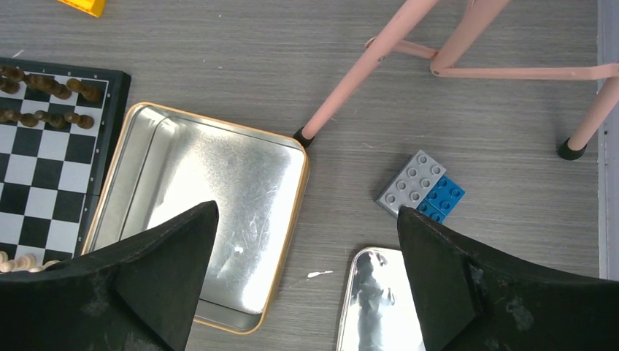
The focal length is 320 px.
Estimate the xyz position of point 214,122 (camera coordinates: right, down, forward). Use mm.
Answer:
(-94, -52, 306)

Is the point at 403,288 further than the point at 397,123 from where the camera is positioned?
No

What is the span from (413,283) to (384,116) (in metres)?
0.249

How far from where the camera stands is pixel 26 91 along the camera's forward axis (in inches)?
14.07

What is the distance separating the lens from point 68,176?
34.4cm

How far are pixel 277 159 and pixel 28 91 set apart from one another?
29.7 centimetres

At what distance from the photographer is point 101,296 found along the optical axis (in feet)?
0.228

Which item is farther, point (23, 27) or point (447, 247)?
point (23, 27)

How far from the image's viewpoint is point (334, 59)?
35.7 centimetres

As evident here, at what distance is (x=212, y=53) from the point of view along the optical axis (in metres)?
0.366

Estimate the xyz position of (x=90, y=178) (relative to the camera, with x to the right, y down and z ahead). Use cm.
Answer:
(-24.3, 0.2, 34.3)

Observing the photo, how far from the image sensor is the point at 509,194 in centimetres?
33.1

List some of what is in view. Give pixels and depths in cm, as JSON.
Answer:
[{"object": "grey-blue brick", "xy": [422, 186], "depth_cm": 29.6}]

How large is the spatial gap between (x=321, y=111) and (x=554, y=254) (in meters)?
0.284

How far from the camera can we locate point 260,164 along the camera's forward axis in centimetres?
34.7

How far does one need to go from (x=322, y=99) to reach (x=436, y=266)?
276 millimetres

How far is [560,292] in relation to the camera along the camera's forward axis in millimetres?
53
